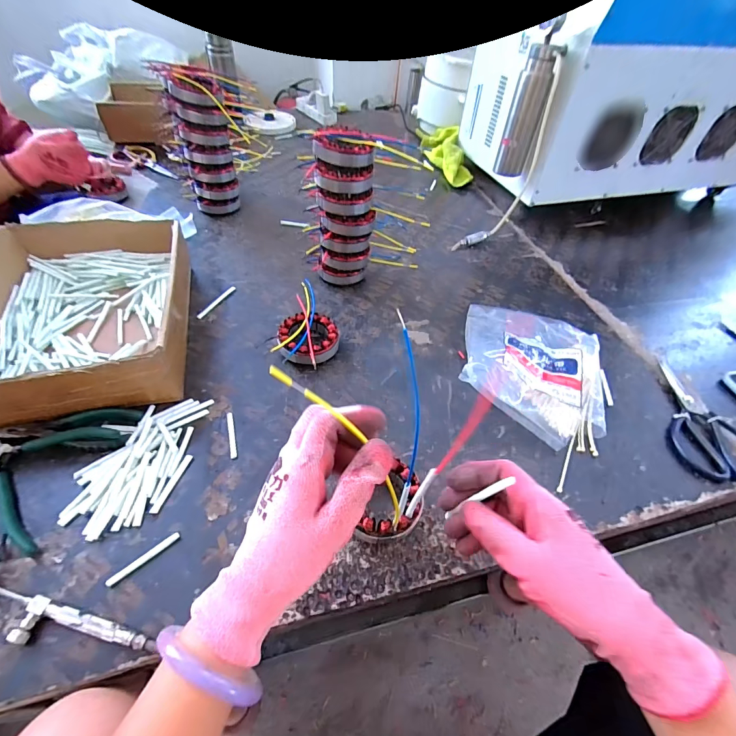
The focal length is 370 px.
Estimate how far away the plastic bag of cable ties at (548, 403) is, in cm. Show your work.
Endpoints: (470, 305), (598, 455)
Real size: about 27.4 cm
Apparent size = sqrt((598 - 470)^2 + (455 - 305)^2) = 197 px
Distance = focal length * real size / apparent size = 370 * 27.4 / 197 = 51.5 cm
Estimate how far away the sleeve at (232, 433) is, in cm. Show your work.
Endpoints: (229, 412), (234, 459)
Real size: about 5.7 cm
Apparent size = sqrt((234 - 229)^2 + (459 - 412)^2) = 47 px
Distance = focal length * real size / apparent size = 370 * 5.7 / 47 = 44.9 cm
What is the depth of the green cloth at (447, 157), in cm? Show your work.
Endpoints: (438, 128), (456, 188)
Real size: about 17.9 cm
Apparent size = sqrt((456 - 438)^2 + (188 - 128)^2) = 63 px
Distance = focal length * real size / apparent size = 370 * 17.9 / 63 = 105.1 cm
